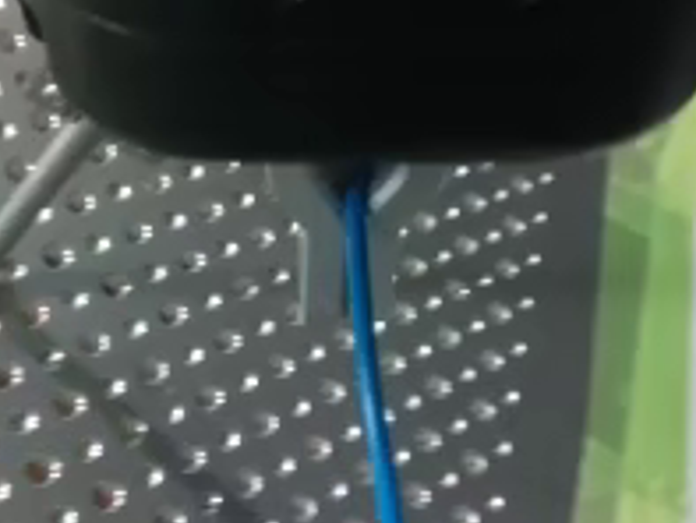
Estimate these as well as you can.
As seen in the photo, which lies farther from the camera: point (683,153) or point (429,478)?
point (683,153)
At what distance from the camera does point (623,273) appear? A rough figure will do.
449 mm
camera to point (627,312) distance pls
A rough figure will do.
441 mm
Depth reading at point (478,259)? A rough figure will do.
407 mm
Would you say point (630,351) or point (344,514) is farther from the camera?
point (630,351)
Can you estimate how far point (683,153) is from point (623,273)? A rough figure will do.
80 mm
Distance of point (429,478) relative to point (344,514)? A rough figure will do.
36 mm
